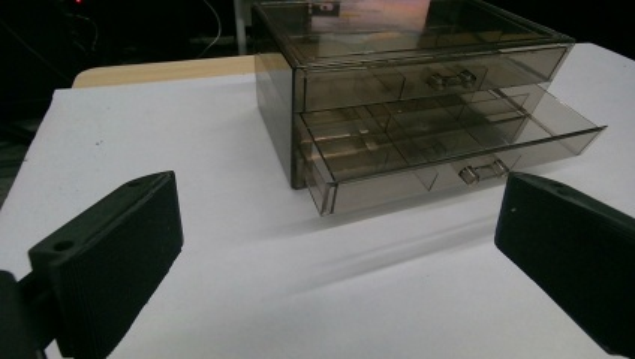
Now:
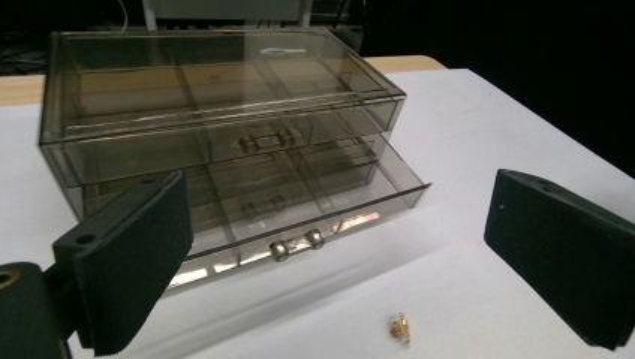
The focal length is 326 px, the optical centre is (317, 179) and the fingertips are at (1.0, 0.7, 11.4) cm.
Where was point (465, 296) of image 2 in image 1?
out of view
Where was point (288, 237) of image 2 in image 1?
[476, 164]
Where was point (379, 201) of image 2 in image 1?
[556, 138]
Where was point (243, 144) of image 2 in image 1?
[431, 83]
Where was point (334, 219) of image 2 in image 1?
[514, 152]
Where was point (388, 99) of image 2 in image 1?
[554, 45]
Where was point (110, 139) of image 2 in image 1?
[337, 69]
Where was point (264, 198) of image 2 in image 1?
[426, 144]
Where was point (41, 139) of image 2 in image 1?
[294, 65]
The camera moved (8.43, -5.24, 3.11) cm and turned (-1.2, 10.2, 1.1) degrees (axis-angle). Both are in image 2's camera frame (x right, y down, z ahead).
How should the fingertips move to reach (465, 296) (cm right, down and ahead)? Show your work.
Same point in image 1: out of view, so can't triangulate
Estimated depth ≈ 25.3 cm
Right of the camera = (x - centre x) · depth / focal length = (465 - 317) · 25.3 / 326 = 11.5 cm
Down from the camera = (y - centre y) · depth / focal length = (296 - 179) · 25.3 / 326 = 9.1 cm
From the fingertips = (right, down, depth) - fingertips = (11.5, 9.1, 25.3) - (1.0, 0.7, 11.4) = (10.5, 8.4, 13.9) cm
Between the fingers? no
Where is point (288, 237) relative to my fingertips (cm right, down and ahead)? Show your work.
Same point in image 1: (476, 164)
Lens distortion: small
Corrected for the turn = (476, 164) rotated by (1.2, -10.2, -1.1) degrees = (409, 156)
Disparity in x = 409 - 288 = 121 px
Pixels from centre = 409 - 317 = 92 px
Depth = (focal length · move right - pixels from centre · move ahead) / disparity = (326 · 8.43 - 92 · 3.11) / 121 = (2748.18 - 286.12) / 121 = 2462.06 / 121 = 20.3 cm
Right of the camera = (x - centre x) · depth / focal length = (288 - 317) · 20.3 / 326 = -1.8 cm
Down from the camera = (y - centre y) · depth / focal length = (237 - 179) · 20.3 / 326 = 3.6 cm
From the fingertips = (right, down, depth) - fingertips = (-1.8, 3.6, 20.3) - (1.0, 0.7, 11.4) = (-2.8, 2.9, 8.9) cm
Between the fingers? no
